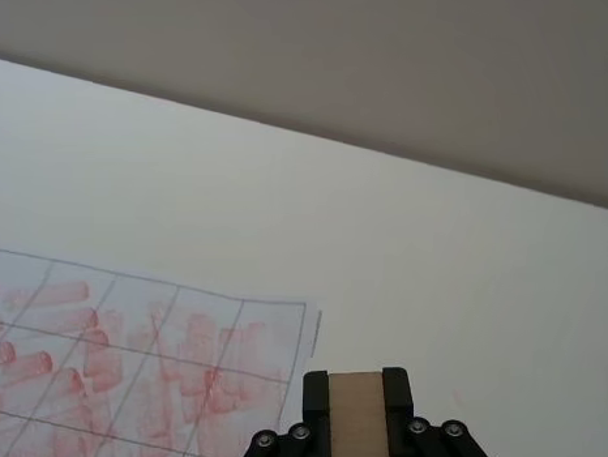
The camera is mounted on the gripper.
depth of the spot at pixel (39, 225) (cm) ... 28.5
Distance (the spot at pixel (39, 225), the stamp @ (358, 430)) (cm) ... 21.7
the spot at pixel (102, 347) z distance from camera (cm) ... 23.5
the stamp @ (358, 430) range from camera (cm) ... 14.6
farther from camera (the spot at pixel (527, 451) vs the spot at pixel (562, 11)) ... spot at pixel (562, 11)
the spot at pixel (577, 16) camera distance (cm) ... 24.4
